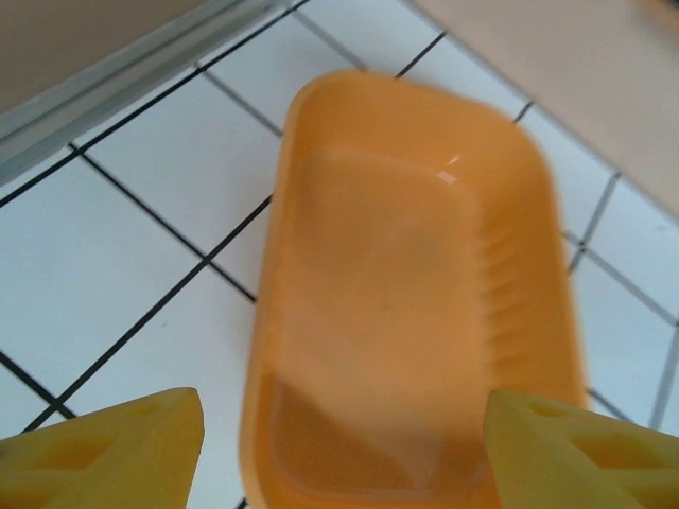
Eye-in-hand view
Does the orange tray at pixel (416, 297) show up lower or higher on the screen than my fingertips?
higher
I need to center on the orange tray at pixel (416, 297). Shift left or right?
right
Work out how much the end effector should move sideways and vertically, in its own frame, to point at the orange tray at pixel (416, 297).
48 millimeters right, 70 millimeters down
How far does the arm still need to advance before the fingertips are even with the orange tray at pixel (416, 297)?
159 millimeters
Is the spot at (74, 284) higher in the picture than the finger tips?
yes
